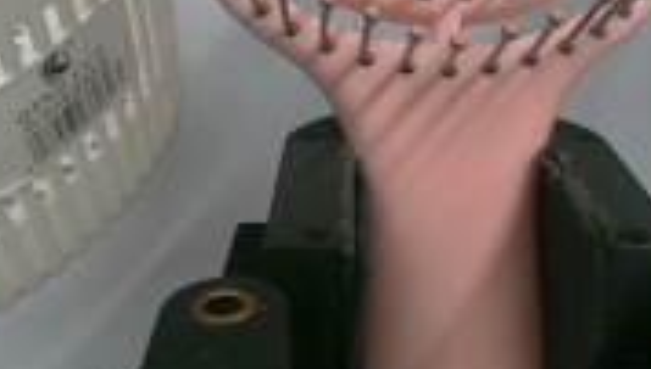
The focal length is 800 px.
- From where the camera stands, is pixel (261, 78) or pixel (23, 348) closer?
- pixel (23, 348)
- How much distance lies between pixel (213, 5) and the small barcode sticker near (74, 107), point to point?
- 12.1 centimetres
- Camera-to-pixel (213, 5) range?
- 29.7 centimetres
